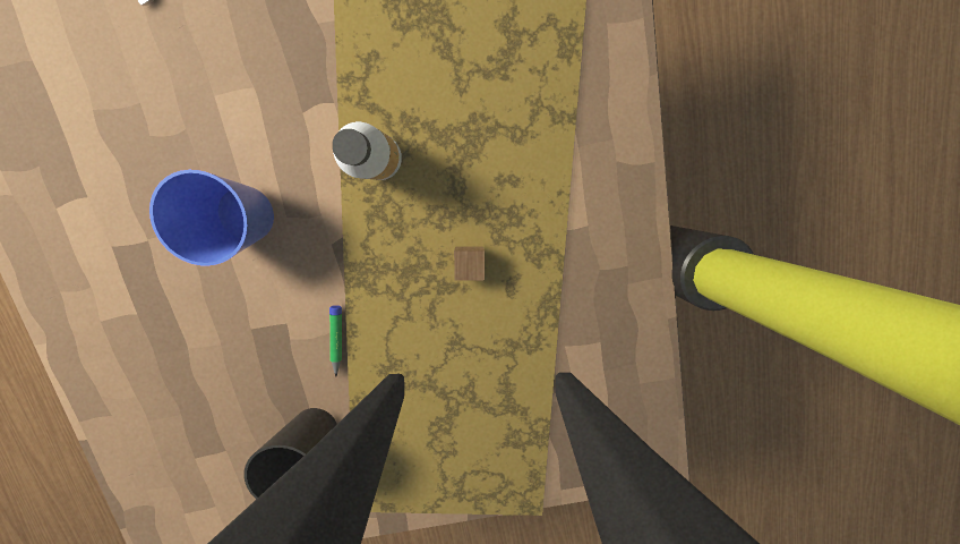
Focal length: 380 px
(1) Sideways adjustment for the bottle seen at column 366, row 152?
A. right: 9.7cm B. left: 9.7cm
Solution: B
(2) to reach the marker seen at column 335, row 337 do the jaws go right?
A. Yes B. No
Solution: B
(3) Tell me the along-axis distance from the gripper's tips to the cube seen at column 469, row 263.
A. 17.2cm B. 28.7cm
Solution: B
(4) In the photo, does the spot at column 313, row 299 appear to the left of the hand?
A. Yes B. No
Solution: A
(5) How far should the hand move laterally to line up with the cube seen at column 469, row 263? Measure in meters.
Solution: left: 0.011m
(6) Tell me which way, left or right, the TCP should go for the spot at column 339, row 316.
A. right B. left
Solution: B
